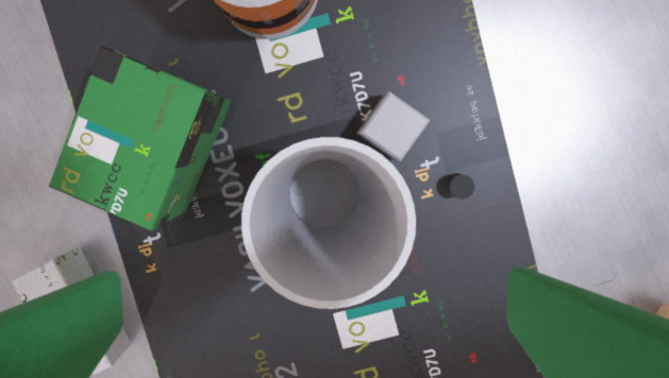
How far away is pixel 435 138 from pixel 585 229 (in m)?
0.102

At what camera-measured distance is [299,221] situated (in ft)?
1.001

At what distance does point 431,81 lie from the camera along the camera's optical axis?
1.025 feet

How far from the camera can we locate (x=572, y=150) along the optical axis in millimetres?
319

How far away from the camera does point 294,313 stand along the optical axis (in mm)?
324

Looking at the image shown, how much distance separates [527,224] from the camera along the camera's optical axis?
0.323 metres

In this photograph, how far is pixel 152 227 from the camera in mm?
248

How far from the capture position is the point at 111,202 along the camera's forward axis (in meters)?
0.246

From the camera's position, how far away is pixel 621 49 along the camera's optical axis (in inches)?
12.38

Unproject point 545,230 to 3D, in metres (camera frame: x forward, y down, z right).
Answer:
(0.323, 0.024, 0.122)

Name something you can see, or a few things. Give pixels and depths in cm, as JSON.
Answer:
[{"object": "cube", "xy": [392, 126], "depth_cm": 28.8}, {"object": "cap", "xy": [460, 186], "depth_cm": 30.5}, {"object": "box", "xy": [138, 140], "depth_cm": 24.3}, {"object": "cup", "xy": [329, 223], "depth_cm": 31.5}]

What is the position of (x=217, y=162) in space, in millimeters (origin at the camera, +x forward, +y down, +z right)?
(313, -15, -69)

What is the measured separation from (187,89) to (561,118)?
209mm
